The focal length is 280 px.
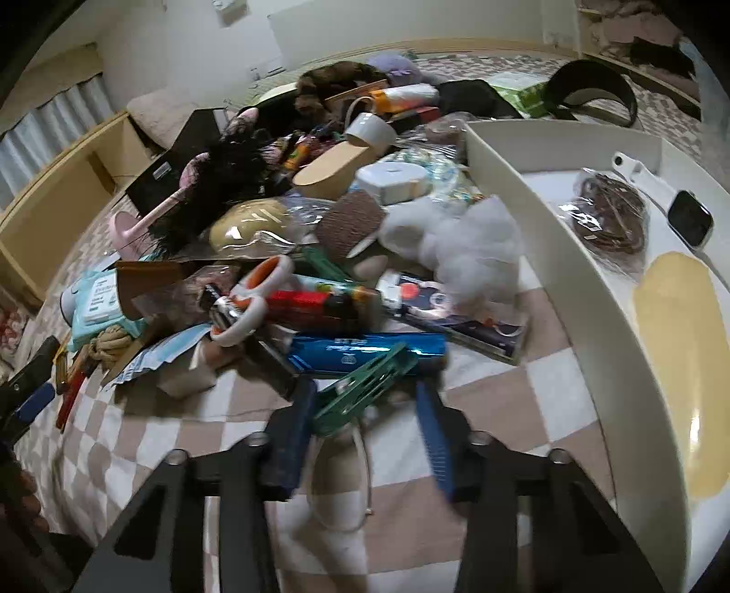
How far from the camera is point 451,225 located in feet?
0.371

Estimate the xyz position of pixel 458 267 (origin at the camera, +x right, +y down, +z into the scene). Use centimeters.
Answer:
(3.6, -1.9, 10.8)

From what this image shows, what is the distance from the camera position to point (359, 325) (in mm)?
137

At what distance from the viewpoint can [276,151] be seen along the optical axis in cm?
24.2

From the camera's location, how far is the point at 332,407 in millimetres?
101

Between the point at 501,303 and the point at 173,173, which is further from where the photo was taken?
the point at 173,173

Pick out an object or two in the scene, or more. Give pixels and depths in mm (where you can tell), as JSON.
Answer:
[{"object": "white-strapped smartwatch", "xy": [685, 215]}, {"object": "glossy blue foil packet", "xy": [365, 349], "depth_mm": 129}, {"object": "green ribbed plastic clip", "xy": [365, 388], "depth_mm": 108}, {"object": "soft checked cover", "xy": [493, 397], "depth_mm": 105}, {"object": "fluffy white tuft", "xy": [456, 247], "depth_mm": 109}, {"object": "white tray", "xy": [525, 192], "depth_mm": 109}]

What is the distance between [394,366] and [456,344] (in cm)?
3.3

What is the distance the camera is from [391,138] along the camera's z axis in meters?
0.222

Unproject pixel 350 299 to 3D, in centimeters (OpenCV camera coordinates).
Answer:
(-0.8, -0.7, 13.4)

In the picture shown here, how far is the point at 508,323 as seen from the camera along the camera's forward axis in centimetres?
11.4

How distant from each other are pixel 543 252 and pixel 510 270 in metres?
0.033

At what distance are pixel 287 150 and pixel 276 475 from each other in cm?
32.1

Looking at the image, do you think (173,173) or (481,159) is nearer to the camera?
(481,159)

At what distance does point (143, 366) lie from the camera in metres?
0.125

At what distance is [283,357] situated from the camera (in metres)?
0.133

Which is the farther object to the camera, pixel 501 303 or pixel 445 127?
pixel 445 127

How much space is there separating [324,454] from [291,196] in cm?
19.2
